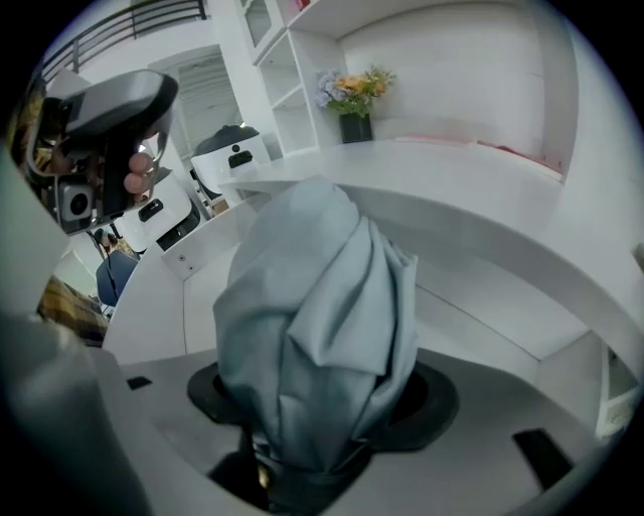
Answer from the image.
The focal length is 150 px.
Q: Which is the closer of the two, the surface at (x=225, y=265) or the surface at (x=403, y=133)?
A: surface at (x=225, y=265)
Q: Find the depth of the surface at (x=198, y=294). [inches] A rough figure will do. Just the number.
A: 9
Q: Checking: how far is the surface at (x=273, y=146) from my camera right now? [inches] A rough figure will do. Just the number.
A: 41
Q: Which sits in front relative to the camera, the surface at (x=198, y=344) or the surface at (x=277, y=127)?
A: surface at (x=198, y=344)
Q: How far into the scene is the surface at (x=222, y=224), counting from the camera? [inches] A rough figure will do. Just the number.
A: 11
